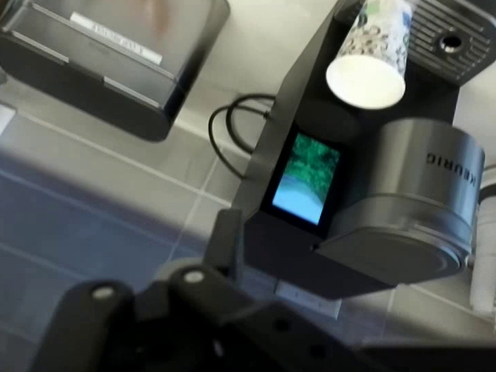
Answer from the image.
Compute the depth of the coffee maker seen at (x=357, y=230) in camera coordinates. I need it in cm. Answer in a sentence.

From the lens, the coffee maker seen at (x=357, y=230) is about 48.3 centimetres away.

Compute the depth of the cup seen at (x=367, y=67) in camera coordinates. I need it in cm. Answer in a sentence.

From the lens, the cup seen at (x=367, y=67) is about 53.3 centimetres away.

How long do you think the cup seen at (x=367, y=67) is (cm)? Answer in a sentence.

The length of the cup seen at (x=367, y=67) is about 13.4 centimetres.

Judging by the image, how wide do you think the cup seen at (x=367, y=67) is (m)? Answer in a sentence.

The breadth of the cup seen at (x=367, y=67) is about 0.073 metres.

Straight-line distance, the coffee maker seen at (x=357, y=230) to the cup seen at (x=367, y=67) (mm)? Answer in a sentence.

The segment joining the coffee maker seen at (x=357, y=230) and the cup seen at (x=367, y=67) has a length of 176 millimetres.

